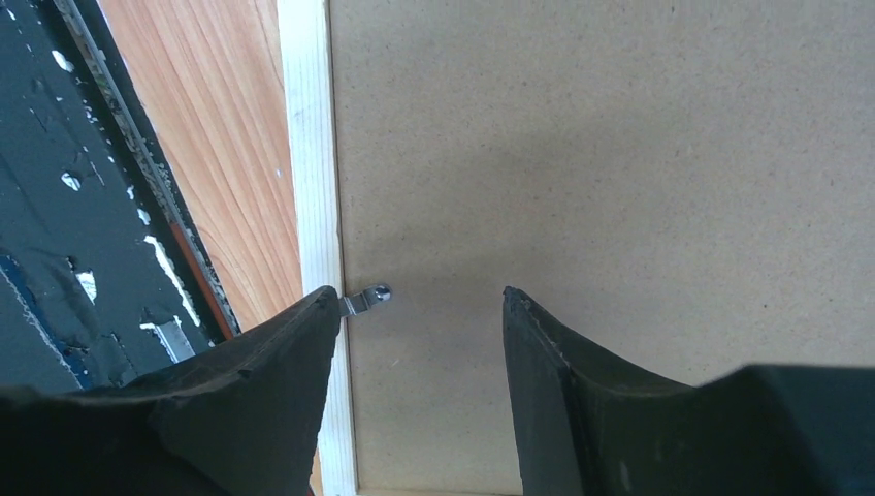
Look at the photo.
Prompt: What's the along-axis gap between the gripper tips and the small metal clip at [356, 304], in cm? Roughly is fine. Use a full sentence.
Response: To be level with the small metal clip at [356, 304], the gripper must still advance 1 centimetre.

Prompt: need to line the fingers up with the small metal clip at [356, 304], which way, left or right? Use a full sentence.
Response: In this image, the small metal clip at [356, 304] sits on the gripper's left.

